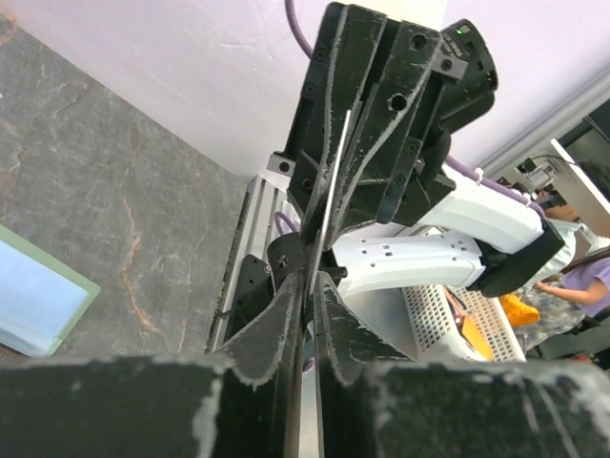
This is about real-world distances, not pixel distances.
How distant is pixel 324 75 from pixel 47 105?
456 millimetres

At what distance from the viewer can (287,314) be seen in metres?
0.102

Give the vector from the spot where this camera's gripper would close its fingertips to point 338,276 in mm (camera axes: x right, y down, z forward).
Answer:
(35, 31, 284)

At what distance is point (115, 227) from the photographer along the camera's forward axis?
47.5cm

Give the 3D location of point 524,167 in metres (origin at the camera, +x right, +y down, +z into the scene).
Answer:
(0.498, -0.139, 0.919)

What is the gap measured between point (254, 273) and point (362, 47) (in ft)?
1.368

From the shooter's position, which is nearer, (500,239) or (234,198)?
(500,239)

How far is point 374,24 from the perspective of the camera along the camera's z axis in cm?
19.6

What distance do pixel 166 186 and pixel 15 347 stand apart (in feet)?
0.947

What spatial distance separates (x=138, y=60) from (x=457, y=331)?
663 millimetres

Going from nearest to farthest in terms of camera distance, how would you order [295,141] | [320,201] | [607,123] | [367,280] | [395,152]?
[320,201], [395,152], [295,141], [367,280], [607,123]

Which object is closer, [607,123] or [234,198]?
[234,198]

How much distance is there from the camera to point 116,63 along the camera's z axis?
0.631 metres

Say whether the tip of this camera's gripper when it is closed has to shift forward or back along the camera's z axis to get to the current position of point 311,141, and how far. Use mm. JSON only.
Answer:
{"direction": "forward", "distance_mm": 74}

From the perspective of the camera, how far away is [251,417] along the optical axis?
0.042m

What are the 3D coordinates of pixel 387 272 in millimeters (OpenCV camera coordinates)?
(92, 48, 458)

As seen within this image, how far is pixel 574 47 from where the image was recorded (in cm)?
59.2

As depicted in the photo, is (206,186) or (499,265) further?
(206,186)

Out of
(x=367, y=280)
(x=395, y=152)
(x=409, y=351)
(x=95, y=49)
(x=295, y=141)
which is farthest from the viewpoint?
(x=409, y=351)

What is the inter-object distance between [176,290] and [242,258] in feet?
0.429

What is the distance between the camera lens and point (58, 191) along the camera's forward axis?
45.3 centimetres

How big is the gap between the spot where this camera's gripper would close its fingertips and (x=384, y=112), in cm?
9.1

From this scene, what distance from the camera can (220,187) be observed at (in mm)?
660

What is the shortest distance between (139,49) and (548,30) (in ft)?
1.956

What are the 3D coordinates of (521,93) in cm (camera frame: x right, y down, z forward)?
(34.4, -21.4, 64.3)

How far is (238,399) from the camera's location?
0.120 ft

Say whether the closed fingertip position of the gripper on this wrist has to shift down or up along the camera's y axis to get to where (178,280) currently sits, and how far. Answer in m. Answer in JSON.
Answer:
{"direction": "down", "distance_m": 0.041}
